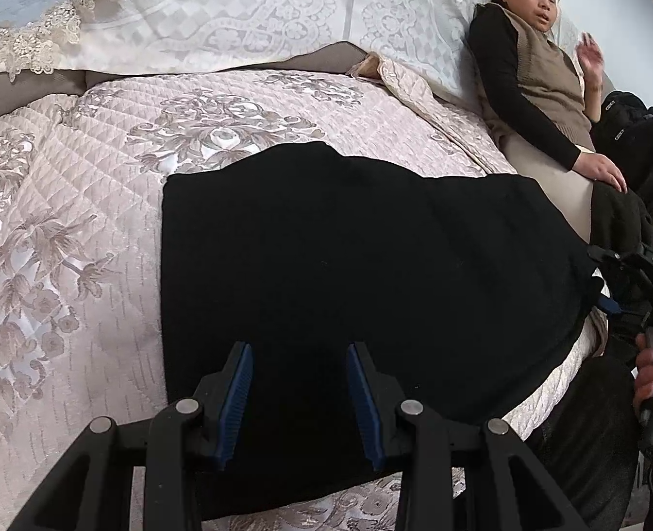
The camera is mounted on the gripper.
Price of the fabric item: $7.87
How far off is the point at (391, 486) from whoever took this picture? Answer: 0.118m
what's the gap in depth from the point at (194, 360) to the point at (502, 186) Answer: 0.159m
What distance is the point located at (351, 288) from the camera at? Answer: 0.165m
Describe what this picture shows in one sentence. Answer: A black piece of fabric lies spread on a quilted, floral-patterned bed in front of a pair of black gripper jaws with blue pads, with a person in a brown vest sitting at the upper right.
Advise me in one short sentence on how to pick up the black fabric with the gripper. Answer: Pinch the fabric gently at an edge or corner and lift it slowly so it doesn't drag the bedding along.
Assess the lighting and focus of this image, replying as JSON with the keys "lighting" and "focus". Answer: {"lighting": "bright enough to see the scene clearly, though the dark fabric shows little detail", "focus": "mostly sharp"}
Give me the range from the camera to the point at (261, 426). Answer: 0.114m
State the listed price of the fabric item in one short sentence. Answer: The listed price is $7.87.
